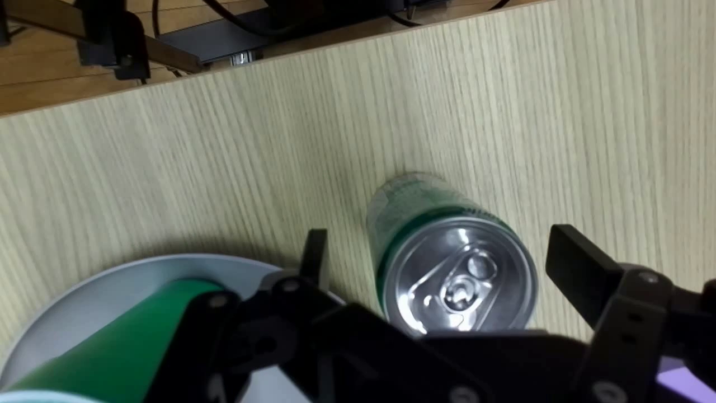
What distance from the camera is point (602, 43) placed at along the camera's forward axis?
226 mm

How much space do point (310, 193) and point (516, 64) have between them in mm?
136

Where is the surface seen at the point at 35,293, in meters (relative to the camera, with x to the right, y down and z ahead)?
(-0.194, 0.054, 0.244)

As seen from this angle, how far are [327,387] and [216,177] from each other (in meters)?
0.165

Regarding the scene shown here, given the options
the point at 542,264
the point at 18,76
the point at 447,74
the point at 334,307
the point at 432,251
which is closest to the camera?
the point at 334,307

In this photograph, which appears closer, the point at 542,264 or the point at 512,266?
the point at 512,266

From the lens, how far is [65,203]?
234 mm

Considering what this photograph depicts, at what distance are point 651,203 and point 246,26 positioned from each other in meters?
0.827

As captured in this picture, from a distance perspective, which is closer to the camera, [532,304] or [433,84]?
[532,304]

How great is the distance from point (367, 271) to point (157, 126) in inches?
5.73

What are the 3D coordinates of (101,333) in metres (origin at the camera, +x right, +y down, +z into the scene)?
(-0.114, 0.058, 0.181)

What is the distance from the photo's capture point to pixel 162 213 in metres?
0.238

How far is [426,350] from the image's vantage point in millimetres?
81

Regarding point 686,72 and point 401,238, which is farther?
point 686,72

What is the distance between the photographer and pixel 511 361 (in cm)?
8.8

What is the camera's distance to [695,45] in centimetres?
22.8

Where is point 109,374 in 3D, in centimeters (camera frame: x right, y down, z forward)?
(-8.8, 6.0, 14.3)

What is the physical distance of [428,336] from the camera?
0.099 metres

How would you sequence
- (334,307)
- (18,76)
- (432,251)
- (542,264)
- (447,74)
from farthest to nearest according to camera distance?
(18,76) → (542,264) → (447,74) → (432,251) → (334,307)

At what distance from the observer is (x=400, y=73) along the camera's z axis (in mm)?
226

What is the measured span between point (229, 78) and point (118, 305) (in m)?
0.148

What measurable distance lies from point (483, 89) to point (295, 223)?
0.132 metres

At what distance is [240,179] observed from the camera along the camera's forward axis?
23.6cm
